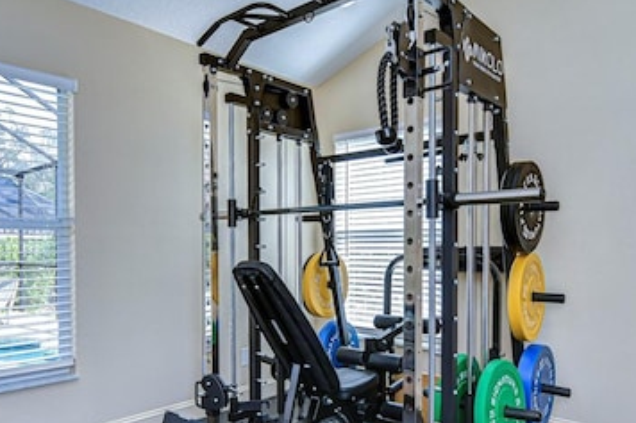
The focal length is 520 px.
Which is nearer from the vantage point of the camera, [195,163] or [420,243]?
[420,243]

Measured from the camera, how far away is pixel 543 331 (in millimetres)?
3203

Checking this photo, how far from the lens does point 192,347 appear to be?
134 inches

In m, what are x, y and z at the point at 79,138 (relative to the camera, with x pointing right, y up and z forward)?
(-1.35, 0.41, 2.88)

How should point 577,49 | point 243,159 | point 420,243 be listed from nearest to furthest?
point 420,243, point 577,49, point 243,159

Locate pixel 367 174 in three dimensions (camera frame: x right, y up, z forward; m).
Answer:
(0.38, 0.29, 4.18)

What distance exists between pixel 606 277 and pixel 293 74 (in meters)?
2.57

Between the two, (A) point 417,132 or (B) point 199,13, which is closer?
(A) point 417,132

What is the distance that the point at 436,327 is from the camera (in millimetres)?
2277

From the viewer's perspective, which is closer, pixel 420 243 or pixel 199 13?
pixel 420 243

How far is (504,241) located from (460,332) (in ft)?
3.15

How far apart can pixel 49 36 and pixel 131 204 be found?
1014 mm

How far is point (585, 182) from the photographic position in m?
3.11

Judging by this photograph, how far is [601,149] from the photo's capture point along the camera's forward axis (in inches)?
121

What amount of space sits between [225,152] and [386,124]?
1.87 m

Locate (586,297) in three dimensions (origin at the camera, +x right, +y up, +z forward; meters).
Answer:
(1.54, -0.50, 3.07)

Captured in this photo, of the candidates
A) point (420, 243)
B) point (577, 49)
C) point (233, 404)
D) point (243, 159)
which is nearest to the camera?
point (420, 243)

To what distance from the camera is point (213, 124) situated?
278cm

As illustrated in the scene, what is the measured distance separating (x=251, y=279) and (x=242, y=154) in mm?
1894

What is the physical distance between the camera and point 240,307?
3.68m

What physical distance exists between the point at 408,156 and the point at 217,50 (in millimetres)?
1996

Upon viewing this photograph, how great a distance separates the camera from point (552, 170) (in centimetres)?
322

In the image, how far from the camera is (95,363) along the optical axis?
9.48 ft
